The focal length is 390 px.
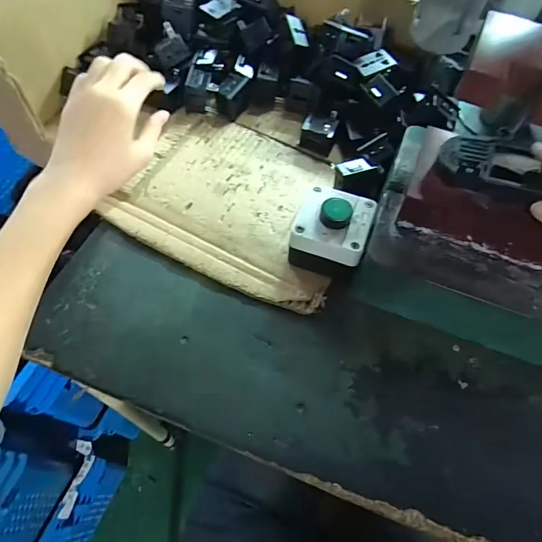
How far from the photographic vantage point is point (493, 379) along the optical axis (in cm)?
34.2

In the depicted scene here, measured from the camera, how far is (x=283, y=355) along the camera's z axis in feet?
1.148

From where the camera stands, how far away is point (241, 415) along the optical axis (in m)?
0.320

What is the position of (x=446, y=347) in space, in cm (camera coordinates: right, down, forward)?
(16.4, 7.1, 36.4)

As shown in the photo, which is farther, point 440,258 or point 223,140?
point 223,140

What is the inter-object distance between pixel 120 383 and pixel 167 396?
4.0 centimetres

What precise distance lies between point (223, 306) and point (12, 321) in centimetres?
16.5

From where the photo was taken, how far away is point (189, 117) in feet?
1.566

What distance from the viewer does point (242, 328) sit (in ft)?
1.177

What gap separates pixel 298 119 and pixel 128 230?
10.09 inches

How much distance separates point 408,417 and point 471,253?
5.91 inches

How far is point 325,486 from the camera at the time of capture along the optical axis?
300 mm

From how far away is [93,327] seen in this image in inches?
13.73

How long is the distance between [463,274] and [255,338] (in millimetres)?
188

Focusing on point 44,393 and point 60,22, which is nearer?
point 60,22

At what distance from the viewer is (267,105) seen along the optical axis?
0.497 meters

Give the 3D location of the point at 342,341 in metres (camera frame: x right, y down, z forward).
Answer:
(0.066, 0.066, 0.363)

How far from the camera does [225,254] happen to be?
0.392 meters

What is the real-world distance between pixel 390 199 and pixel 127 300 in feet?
0.860

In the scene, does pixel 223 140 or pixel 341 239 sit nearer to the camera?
pixel 341 239

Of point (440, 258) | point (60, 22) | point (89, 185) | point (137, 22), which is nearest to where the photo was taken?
point (89, 185)

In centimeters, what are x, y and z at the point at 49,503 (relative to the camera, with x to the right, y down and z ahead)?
(-36.0, 37.8, 63.3)

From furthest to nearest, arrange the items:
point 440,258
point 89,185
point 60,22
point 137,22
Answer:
1. point 137,22
2. point 60,22
3. point 440,258
4. point 89,185
